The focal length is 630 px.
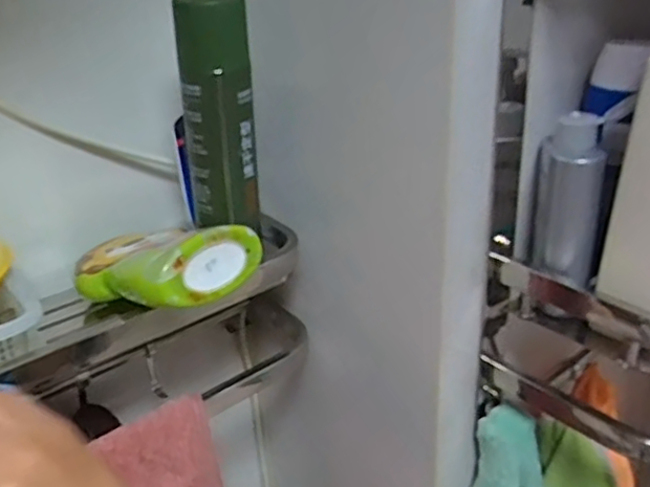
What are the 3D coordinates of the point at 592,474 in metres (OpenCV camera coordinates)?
(0.218, 0.189, 0.527)

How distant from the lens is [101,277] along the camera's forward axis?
44.9 cm

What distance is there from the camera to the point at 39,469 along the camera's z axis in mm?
303

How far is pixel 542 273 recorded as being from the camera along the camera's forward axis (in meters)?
0.45

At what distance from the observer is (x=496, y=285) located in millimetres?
485

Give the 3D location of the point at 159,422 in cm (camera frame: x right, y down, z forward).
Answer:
(-12.1, 13.1, 45.8)

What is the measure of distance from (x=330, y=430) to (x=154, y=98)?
371 mm

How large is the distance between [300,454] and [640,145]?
1.600 feet

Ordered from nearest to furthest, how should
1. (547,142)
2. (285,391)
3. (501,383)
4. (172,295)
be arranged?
(172,295) < (547,142) < (501,383) < (285,391)

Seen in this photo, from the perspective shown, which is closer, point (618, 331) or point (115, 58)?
point (618, 331)

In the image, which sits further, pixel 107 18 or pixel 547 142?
pixel 107 18

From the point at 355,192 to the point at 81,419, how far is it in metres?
0.31

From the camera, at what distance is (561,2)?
1.379 ft

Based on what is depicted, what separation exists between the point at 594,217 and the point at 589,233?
11 mm

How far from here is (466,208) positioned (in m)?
0.43

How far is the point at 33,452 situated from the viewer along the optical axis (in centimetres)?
30.6

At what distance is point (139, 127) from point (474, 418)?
1.265 feet

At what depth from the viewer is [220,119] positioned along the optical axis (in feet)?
1.46

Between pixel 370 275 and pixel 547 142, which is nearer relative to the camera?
pixel 547 142

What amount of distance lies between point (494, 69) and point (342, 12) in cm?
12.2

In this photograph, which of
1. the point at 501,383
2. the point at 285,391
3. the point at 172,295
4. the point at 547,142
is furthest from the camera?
the point at 285,391

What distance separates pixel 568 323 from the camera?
1.485ft

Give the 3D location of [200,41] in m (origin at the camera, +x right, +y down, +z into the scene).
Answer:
(-0.084, -0.137, 0.424)
